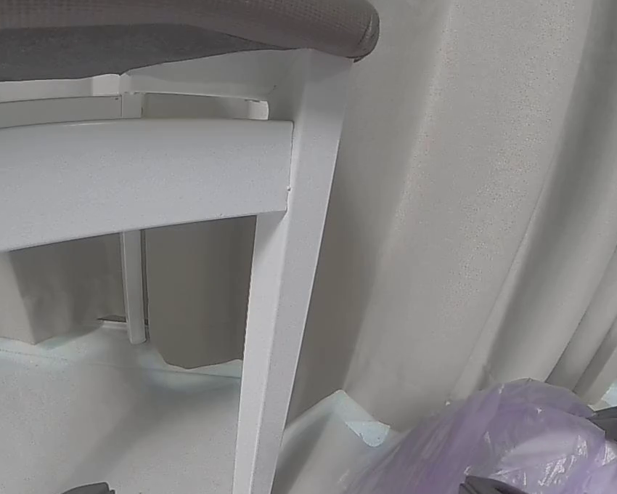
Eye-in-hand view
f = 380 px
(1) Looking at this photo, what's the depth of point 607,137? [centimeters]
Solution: 33.9 centimeters
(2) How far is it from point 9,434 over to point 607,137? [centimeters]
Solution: 78.4 centimeters
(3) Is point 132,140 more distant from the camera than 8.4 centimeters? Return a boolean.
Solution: true
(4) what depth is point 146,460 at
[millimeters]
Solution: 364 millimeters
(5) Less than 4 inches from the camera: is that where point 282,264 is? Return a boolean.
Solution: false
